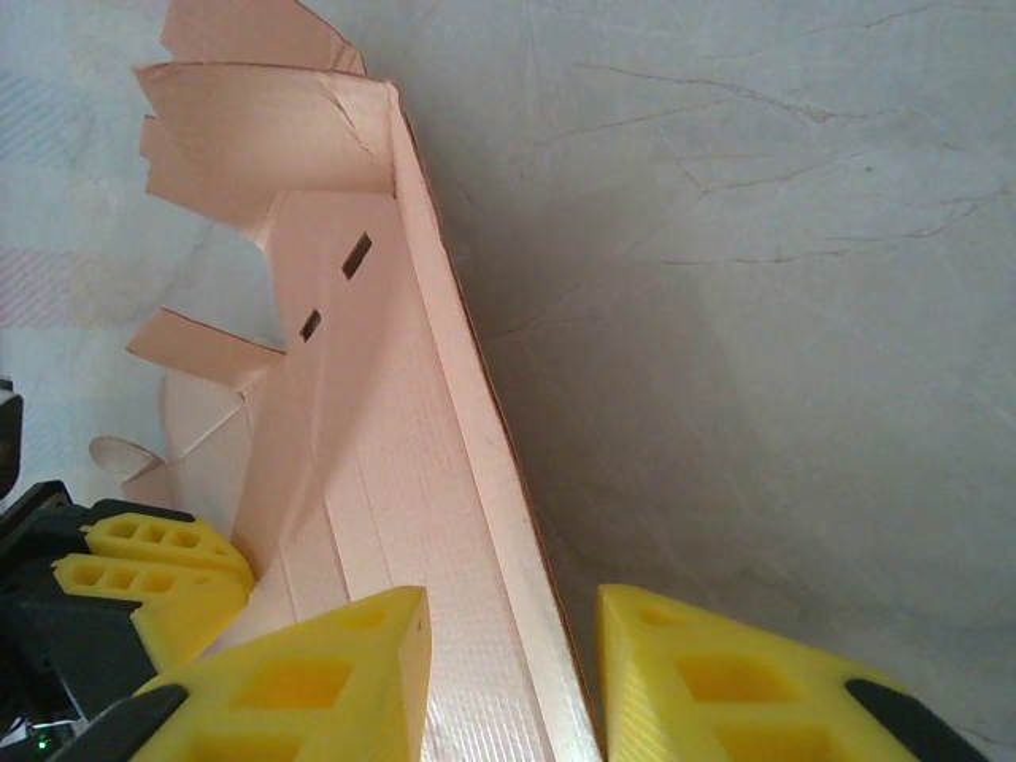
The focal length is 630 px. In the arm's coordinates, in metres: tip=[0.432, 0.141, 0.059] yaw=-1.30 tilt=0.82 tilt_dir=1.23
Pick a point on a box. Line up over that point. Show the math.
Box: at (399, 413)
Where the gripper would land: (658, 547)
Error right in the image ≈ -0.072 m
Error up in the image ≈ 0.025 m
Image right, in the arm's axes = (cos(yaw), sin(yaw)) = (cos(-1.30), sin(-1.30)) = (0.267, -0.964)
Image up, in the arm's axes = (-sin(yaw), cos(yaw)) = (0.964, 0.267)
Move = error right · image right + error up · image up = -0.072 · (0.267, -0.964) + 0.025 · (0.964, 0.267) = (0.005, 0.076) m
Goal = tip + move = (0.432, 0.141) + (0.005, 0.076) = (0.437, 0.217) m
Distance to move = √(0.005² + 0.076²) = 0.076 m
Already lined up (within 0.02 m)? 0.076 ≥ 0.02, so no
